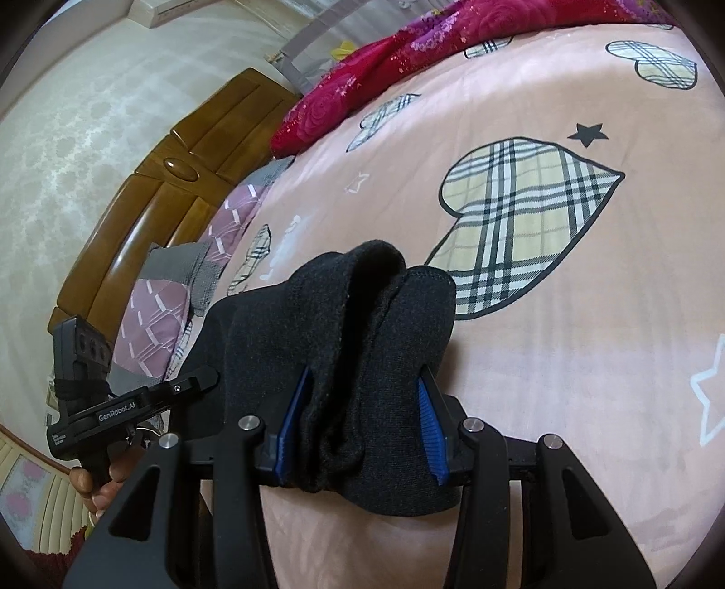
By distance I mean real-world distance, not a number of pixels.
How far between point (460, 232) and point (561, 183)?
0.105 meters

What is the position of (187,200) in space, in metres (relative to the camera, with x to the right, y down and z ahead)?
(-0.744, -0.427, 0.999)

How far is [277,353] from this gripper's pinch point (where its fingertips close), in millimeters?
45

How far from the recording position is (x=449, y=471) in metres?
0.062

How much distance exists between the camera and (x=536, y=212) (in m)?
0.182

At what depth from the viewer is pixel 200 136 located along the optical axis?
1038mm

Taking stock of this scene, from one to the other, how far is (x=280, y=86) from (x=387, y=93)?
123.0 centimetres

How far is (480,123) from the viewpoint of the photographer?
0.283 m

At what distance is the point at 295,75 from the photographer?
130.5 centimetres

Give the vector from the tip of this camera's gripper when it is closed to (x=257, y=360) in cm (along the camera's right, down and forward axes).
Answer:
(-5.9, -0.1, 2.1)

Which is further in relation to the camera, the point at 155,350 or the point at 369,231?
the point at 155,350

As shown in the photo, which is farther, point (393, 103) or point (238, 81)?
point (238, 81)

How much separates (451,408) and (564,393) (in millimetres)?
86

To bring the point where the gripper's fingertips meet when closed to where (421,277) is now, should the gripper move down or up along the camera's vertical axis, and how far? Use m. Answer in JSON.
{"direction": "up", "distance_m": 0.047}

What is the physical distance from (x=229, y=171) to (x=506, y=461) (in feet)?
4.641

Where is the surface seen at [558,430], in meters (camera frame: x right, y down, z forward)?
(0.105, 0.069, 0.106)

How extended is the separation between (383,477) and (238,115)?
5.397 ft

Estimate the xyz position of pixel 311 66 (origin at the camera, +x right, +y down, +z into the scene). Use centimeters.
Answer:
(-29.0, -141.7, 125.3)

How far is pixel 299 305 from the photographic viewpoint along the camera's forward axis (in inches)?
4.95

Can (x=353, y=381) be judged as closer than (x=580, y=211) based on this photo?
Yes

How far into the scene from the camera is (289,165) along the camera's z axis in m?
0.900

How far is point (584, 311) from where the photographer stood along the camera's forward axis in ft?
0.415

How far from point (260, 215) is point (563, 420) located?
2.779 feet

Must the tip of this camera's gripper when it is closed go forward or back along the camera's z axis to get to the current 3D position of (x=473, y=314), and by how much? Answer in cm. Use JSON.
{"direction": "forward", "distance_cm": 5.6}

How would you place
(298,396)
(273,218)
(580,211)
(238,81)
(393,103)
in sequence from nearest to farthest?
(298,396)
(580,211)
(393,103)
(273,218)
(238,81)

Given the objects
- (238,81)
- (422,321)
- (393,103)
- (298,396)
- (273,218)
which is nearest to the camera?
(298,396)

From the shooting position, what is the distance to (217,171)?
1.092m
